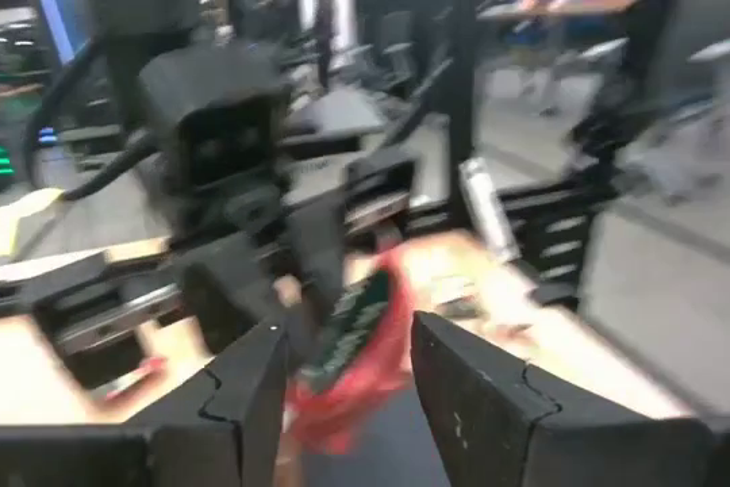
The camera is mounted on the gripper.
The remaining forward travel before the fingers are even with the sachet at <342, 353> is 0.6 inches.
